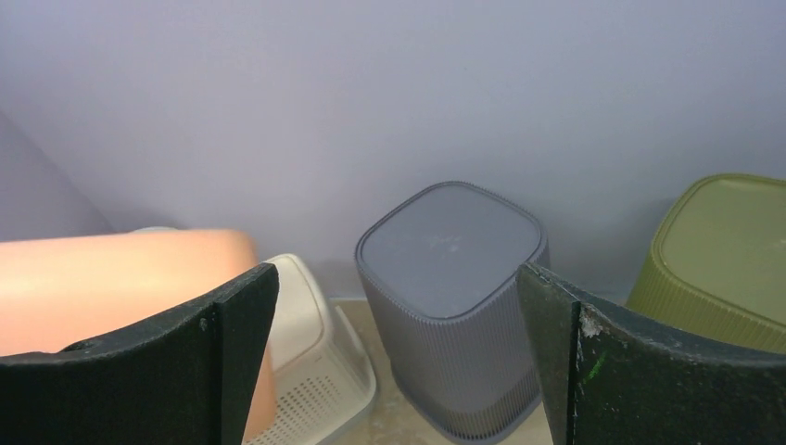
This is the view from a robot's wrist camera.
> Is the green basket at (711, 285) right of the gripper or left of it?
right
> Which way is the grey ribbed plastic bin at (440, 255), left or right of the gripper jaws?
right
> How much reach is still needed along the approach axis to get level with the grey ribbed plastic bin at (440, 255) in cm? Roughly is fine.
about 19 cm
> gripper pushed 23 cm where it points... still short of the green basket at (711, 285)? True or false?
false
